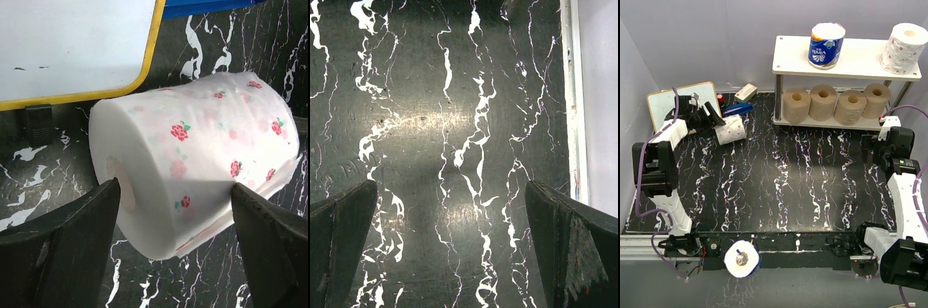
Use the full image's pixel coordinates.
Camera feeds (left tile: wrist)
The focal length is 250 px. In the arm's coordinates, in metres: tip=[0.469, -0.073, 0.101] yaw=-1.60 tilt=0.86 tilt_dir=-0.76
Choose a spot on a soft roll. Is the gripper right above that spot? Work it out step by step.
Soft roll: pixel (198, 144)
Where the gripper would land: (173, 187)
Error right in the image: about 0.003 m
Error up in the image: about 0.028 m
Image right, in the arm's axes = (cos(yaw), sin(yaw)) = (cos(-1.60), sin(-1.60)) = (-0.029, -1.000)
Image up, in the arm's axes = (-sin(yaw), cos(yaw)) = (1.000, -0.029)
Move = error right * image right + error up * image up = 0.003 * (-0.029, -1.000) + 0.028 * (1.000, -0.029) = (0.028, -0.004) m
Target = tip + move = (0.469, -0.073) + (0.028, -0.004) = (0.497, -0.077) m
Distance to move = sqrt(0.028^2 + (-0.004)^2) = 0.028 m
Lined up (within 0.02 m)? 0.028 >= 0.02, so no
